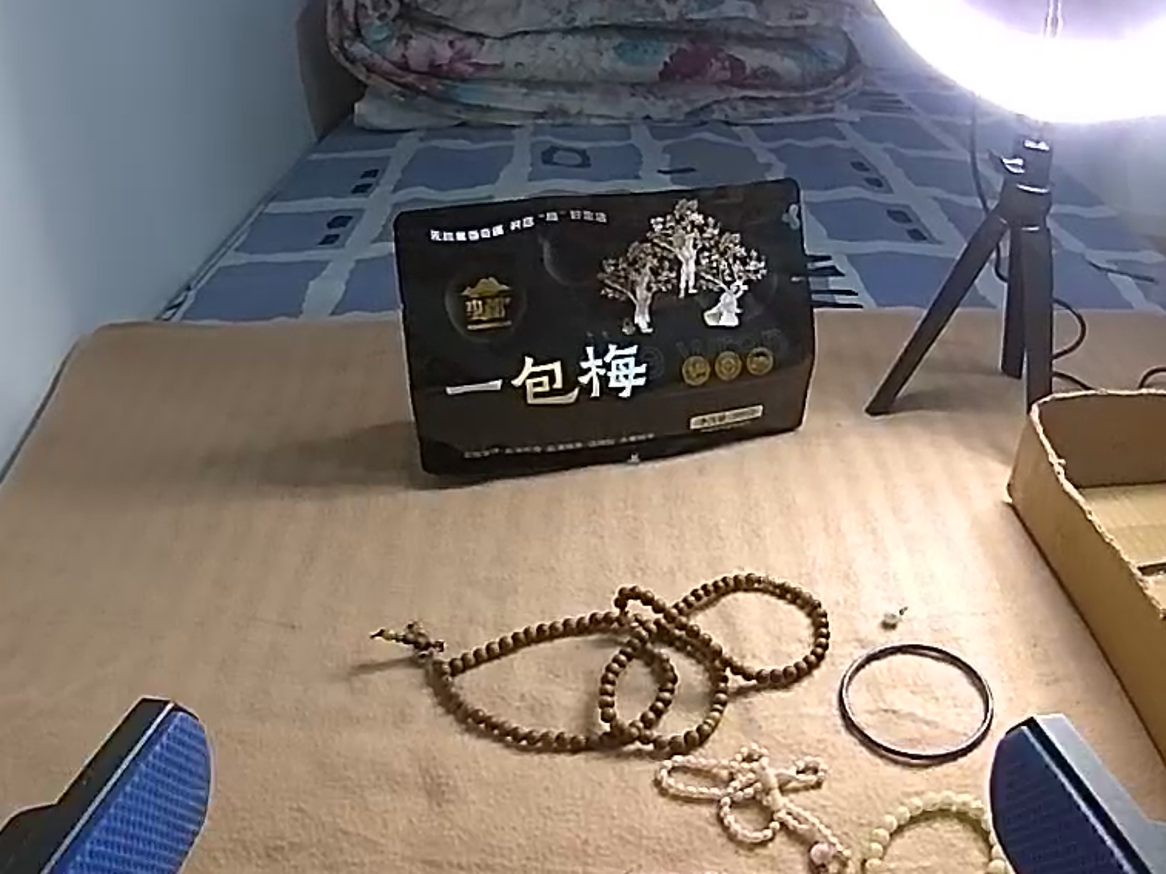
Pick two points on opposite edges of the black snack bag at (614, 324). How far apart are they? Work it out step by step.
Physical size ≈ 23.8 cm
Edges: (406, 347), (810, 303)
Size in the image = sqrt((810 - 406)^2 + (347 - 303)^2) = 406 px
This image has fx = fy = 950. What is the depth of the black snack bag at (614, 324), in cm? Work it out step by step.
Depth = focal length * physical size / size in the image = 950 * 23.8 / 406 = 55.7 cm
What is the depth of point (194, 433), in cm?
58.9
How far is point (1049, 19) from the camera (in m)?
0.445
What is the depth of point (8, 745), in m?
0.373
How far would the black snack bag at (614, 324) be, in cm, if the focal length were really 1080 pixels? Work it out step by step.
Depth = focal length * physical size / size in the image = 1080 * 23.8 / 406 = 63.3 cm
